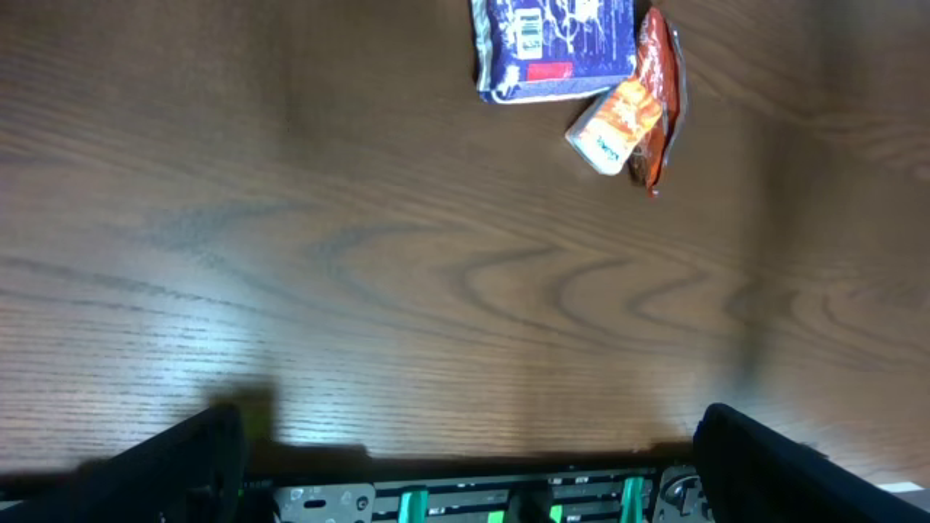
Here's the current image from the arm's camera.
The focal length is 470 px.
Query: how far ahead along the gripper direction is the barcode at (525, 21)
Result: about 12.1 inches
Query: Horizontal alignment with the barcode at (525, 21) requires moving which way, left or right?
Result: right
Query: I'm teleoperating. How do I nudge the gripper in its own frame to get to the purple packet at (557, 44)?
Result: right by 2.6 inches, up by 2.5 inches, forward by 12.3 inches
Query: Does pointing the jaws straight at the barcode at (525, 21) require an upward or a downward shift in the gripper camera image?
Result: up
